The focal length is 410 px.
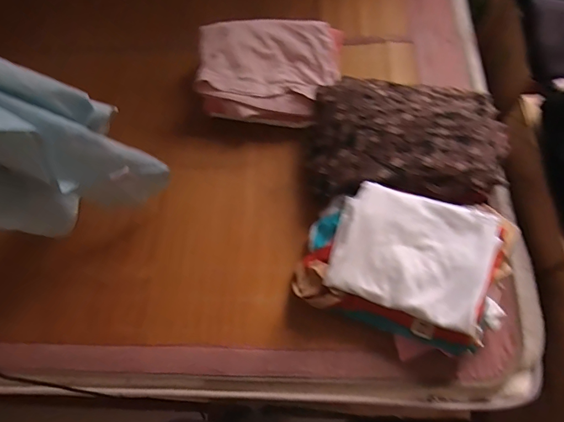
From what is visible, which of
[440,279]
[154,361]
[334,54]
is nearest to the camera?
[440,279]

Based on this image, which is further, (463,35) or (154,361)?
(463,35)

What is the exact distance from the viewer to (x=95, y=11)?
1.480m

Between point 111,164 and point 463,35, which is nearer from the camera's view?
point 111,164

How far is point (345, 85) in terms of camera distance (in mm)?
769

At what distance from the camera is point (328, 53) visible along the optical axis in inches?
32.69

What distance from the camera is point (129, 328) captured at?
692 millimetres

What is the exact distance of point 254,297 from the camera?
70.8cm

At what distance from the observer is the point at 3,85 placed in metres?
0.511

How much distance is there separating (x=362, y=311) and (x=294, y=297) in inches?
4.76

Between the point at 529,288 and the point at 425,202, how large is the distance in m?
0.231

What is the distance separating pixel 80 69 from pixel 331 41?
91.5cm

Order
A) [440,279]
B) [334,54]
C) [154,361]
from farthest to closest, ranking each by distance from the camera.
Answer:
[334,54] → [154,361] → [440,279]

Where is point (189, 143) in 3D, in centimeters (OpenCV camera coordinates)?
(-20.1, -14.7, 88.7)

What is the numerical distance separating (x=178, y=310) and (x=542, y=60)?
0.834 meters

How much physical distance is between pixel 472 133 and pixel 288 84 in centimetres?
35.9

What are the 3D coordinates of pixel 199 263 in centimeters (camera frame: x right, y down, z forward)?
(-14.8, 9.3, 73.0)

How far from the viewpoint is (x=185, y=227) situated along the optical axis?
742 mm

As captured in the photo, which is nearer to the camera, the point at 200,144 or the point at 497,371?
the point at 497,371

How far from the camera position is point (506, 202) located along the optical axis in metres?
0.749

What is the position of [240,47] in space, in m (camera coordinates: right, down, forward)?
(-0.085, -0.334, 0.829)

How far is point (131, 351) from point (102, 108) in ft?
1.297

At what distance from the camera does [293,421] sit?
1071 mm
